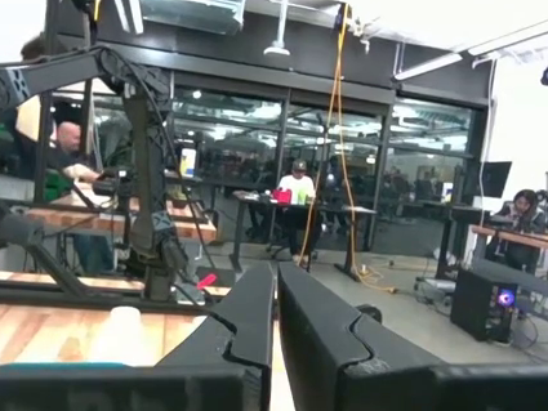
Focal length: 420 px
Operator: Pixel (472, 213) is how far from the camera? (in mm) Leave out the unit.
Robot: 3634
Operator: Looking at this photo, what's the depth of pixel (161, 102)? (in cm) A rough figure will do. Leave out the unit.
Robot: 68
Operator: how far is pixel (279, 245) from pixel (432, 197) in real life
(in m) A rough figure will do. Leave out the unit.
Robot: 2.11
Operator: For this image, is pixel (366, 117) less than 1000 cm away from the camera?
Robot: Yes.
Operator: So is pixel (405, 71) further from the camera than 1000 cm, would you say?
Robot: No.
